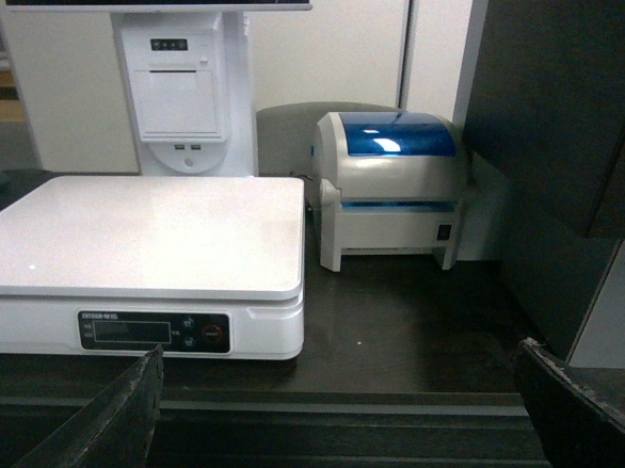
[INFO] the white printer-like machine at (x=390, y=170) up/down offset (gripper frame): down by 7.9 centimeters
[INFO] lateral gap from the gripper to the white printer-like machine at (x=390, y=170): right by 9.5 centimeters
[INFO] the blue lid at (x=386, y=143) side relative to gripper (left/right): right
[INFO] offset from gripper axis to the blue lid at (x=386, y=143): right by 9.1 centimeters, down by 5.4 centimeters
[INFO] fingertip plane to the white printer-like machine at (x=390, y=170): 39.6 centimeters
